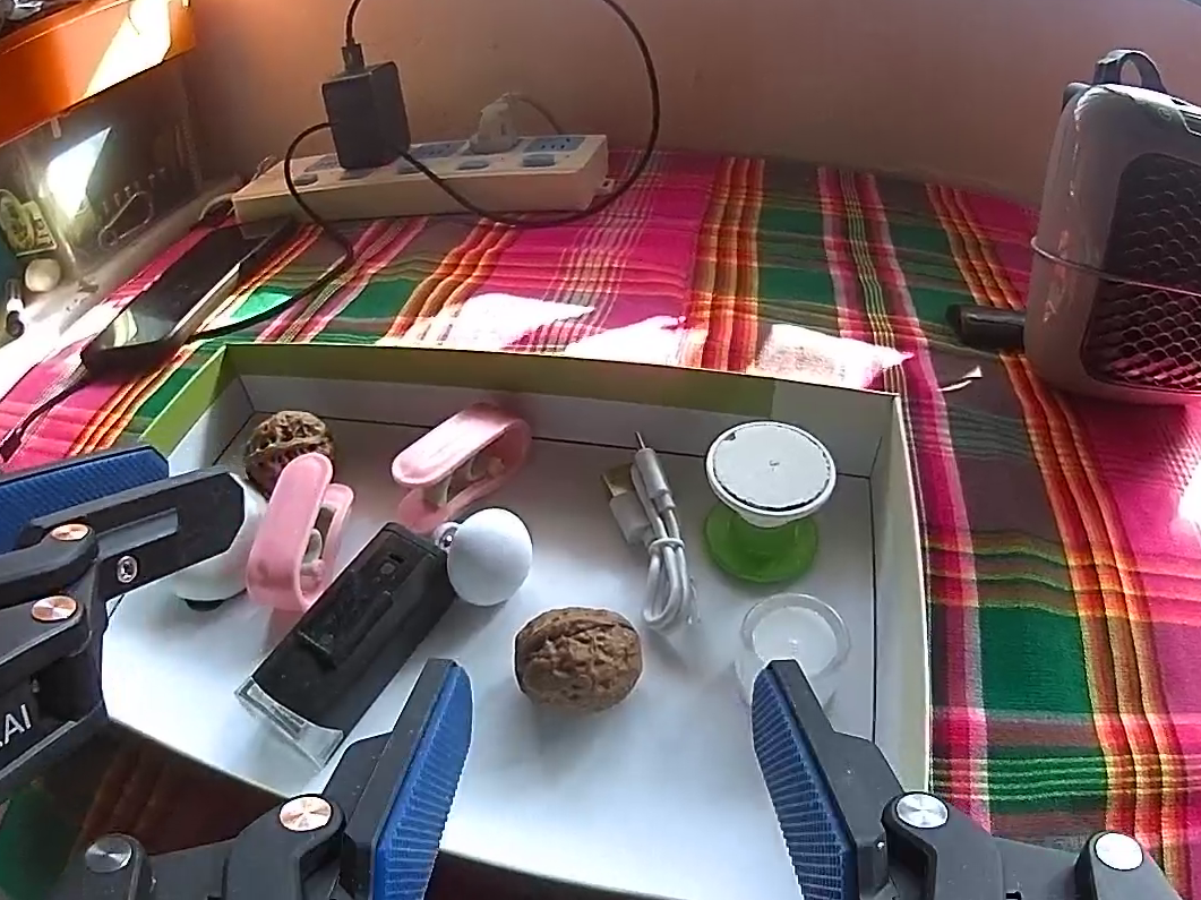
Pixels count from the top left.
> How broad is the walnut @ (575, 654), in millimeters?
29 millimeters
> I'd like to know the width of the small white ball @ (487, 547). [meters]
0.02 meters
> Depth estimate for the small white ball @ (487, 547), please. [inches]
7 inches
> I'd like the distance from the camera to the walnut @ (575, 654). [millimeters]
154 millimeters
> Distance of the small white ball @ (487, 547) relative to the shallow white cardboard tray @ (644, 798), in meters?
0.08 meters
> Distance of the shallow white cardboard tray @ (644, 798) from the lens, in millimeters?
152 millimeters
